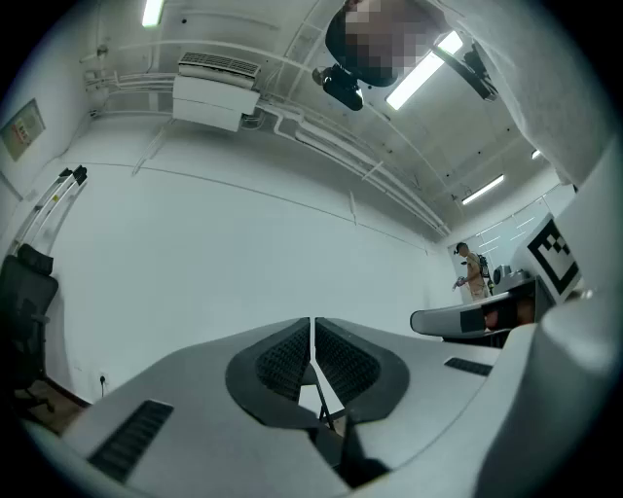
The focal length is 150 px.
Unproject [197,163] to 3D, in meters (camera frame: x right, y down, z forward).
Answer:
(-1.080, -0.785, 1.067)

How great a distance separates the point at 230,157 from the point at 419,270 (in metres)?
3.26

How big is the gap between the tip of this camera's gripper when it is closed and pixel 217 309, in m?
0.99

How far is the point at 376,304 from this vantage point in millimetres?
1496

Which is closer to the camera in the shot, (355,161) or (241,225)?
(241,225)

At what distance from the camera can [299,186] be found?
157.8 cm

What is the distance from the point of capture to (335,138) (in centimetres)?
137.8

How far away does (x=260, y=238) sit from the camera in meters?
1.14

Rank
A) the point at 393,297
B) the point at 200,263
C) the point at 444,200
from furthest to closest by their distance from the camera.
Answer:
the point at 444,200 > the point at 393,297 > the point at 200,263

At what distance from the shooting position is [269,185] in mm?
1380

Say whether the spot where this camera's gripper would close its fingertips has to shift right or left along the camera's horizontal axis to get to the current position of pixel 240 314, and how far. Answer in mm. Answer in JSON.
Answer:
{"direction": "left", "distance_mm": 478}

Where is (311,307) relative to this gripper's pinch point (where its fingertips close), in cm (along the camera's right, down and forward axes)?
(-1.5, 43.9, 102.1)

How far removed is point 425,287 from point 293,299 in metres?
2.53

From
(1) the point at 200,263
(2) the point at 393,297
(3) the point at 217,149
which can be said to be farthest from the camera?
(2) the point at 393,297

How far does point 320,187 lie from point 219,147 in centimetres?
125.4

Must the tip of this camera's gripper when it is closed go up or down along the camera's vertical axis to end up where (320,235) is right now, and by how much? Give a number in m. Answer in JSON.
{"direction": "up", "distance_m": 0.164}

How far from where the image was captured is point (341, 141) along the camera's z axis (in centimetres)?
140.5

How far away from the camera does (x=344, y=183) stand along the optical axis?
2046 mm

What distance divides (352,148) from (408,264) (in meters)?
1.94

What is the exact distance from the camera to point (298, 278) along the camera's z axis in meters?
1.18

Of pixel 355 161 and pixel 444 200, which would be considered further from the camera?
pixel 444 200

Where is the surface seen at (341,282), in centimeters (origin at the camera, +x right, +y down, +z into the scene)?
(28.1, 34.3, 137.3)

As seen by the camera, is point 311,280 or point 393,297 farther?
point 393,297

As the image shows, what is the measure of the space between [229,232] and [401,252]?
2383 mm

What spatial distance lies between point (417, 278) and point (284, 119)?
2963 millimetres

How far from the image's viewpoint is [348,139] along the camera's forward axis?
1.61 metres

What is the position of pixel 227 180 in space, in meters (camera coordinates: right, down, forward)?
(-0.771, -0.609, 1.168)
